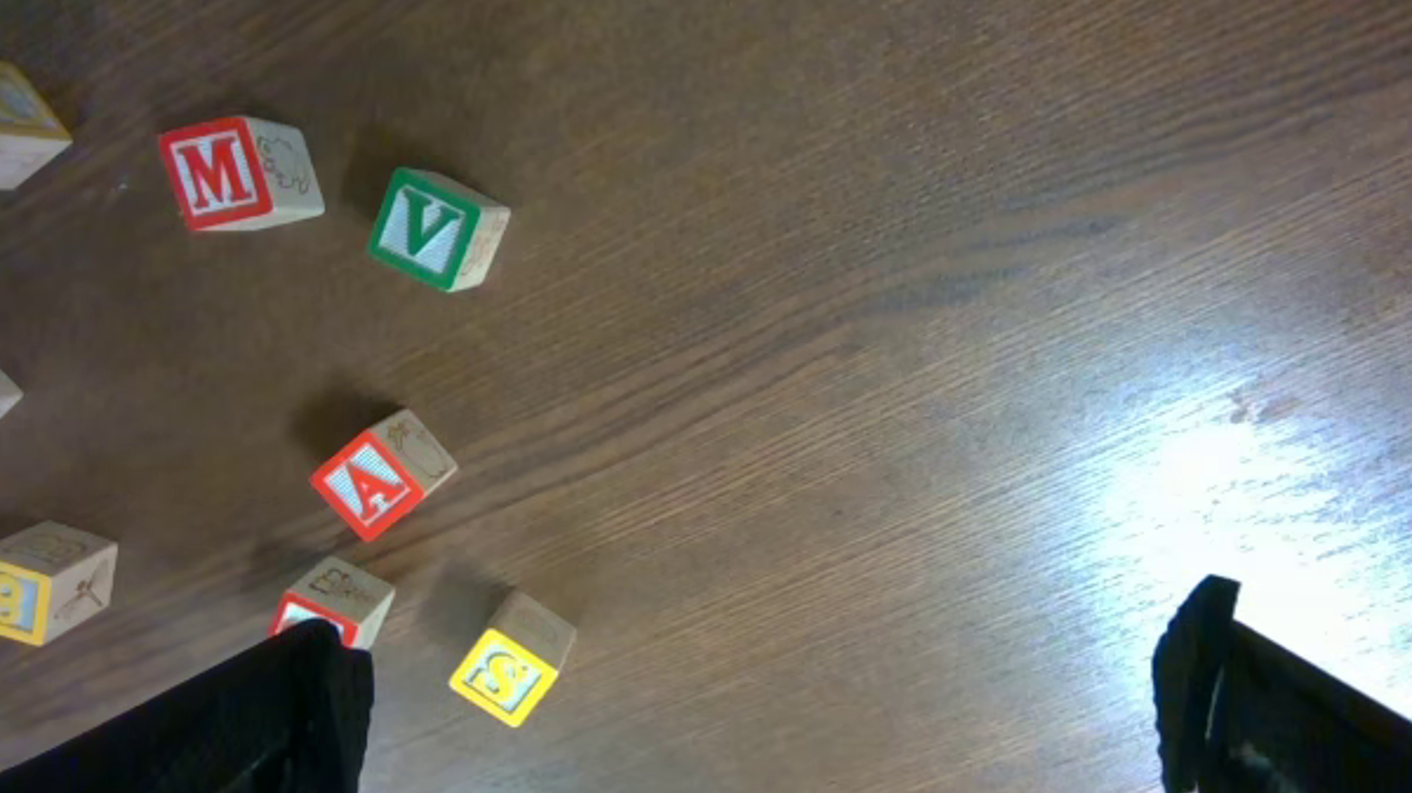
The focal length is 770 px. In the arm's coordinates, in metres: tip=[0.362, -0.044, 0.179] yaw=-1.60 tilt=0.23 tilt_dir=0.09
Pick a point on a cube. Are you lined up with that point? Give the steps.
Cube: pixel (241, 170)
Where the gripper would land: (739, 380)
Gap right in the image ≈ -0.157 m
Gap up in the image ≈ 0.071 m
Image right, in the arm's axes = (cos(yaw), sin(yaw)) = (cos(-1.60), sin(-1.60)) = (-0.029, -1.000)
Image up, in the arm's axes = (-sin(yaw), cos(yaw)) = (1.000, -0.029)
Move = gap right · image right + gap up · image up = -0.157 · (-0.029, -1.000) + 0.071 · (1.000, -0.029) = (0.076, 0.155) m
Goal = tip + move = (0.362, -0.044) + (0.076, 0.155) = (0.438, 0.111) m
Distance to move = √(0.076² + 0.155²) = 0.173 m
Lined up (within 0.02 m)? 0.173 ≥ 0.02, so no
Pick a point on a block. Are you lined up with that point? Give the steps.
Block: pixel (438, 227)
Where the gripper would land: (739, 380)
Gap right in the image ≈ -0.095 m
Gap up in the image ≈ 0.054 m
Image right, in the arm's axes = (cos(yaw), sin(yaw)) = (cos(-1.60), sin(-1.60)) = (-0.029, -1.000)
Image up, in the arm's axes = (-sin(yaw), cos(yaw)) = (1.000, -0.029)
Move = gap right · image right + gap up · image up = -0.095 · (-0.029, -1.000) + 0.054 · (1.000, -0.029) = (0.057, 0.093) m
Goal = tip + move = (0.362, -0.044) + (0.057, 0.093) = (0.419, 0.049) m
Distance to move = √(0.057² + 0.093²) = 0.109 m
Lined up (within 0.02 m)? 0.109 ≥ 0.02, so no
